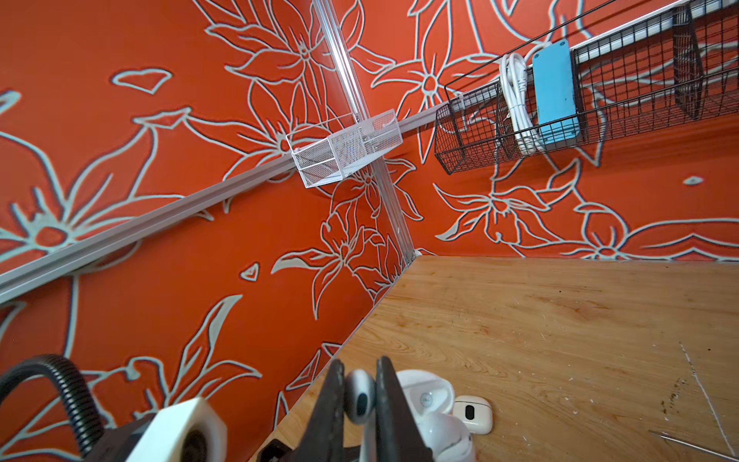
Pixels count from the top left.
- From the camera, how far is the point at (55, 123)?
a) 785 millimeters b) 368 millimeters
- b) 368 millimeters
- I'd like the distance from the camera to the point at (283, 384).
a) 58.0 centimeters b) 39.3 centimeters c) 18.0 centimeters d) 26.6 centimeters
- a) 58.0 centimeters
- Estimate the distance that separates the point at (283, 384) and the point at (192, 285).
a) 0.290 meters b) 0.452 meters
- a) 0.290 meters
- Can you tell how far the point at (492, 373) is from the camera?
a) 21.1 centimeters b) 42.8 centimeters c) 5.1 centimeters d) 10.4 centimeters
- b) 42.8 centimeters
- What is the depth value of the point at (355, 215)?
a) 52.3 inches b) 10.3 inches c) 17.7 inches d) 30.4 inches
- d) 30.4 inches
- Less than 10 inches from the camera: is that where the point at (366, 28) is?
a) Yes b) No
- b) No
